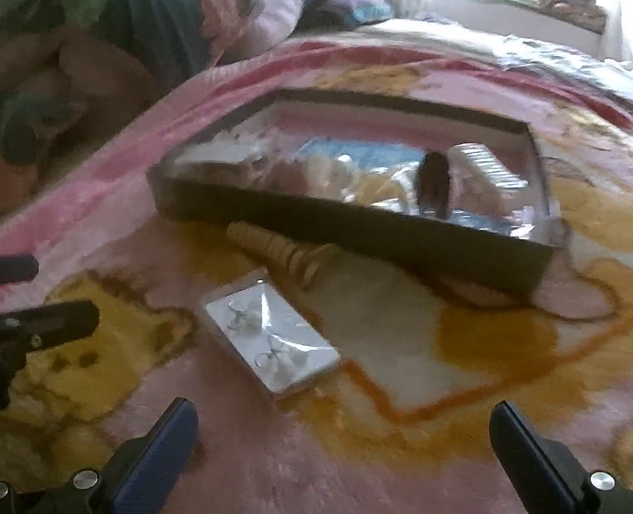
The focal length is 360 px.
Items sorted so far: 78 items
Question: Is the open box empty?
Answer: No, it holds several items.

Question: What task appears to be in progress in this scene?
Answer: The gripper appears to be sorting small packaged items into or out of an open box.

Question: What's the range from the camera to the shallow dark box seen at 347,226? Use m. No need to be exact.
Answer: 0.22 meters

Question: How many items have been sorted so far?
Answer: A total of 78 items have been sorted so far.

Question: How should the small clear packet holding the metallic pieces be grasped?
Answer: Gently, by its opposite edges.

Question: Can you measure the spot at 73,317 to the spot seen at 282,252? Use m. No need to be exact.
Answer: 0.12 meters

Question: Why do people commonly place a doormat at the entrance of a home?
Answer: A doormat allows people to wipe dirt and moisture from their shoes before entering.

